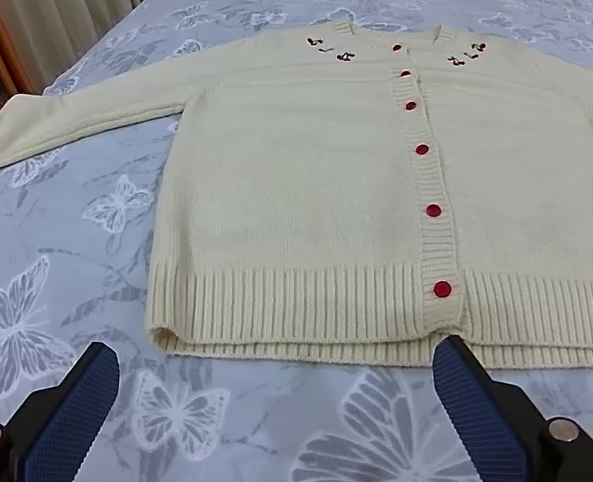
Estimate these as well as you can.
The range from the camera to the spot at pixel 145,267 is thirty-five centimetres.
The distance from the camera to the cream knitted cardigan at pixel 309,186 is thirty-nine centimetres.
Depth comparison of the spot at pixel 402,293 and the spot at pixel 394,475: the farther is the spot at pixel 402,293.
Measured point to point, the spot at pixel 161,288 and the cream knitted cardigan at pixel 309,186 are sixteen centimetres apart.
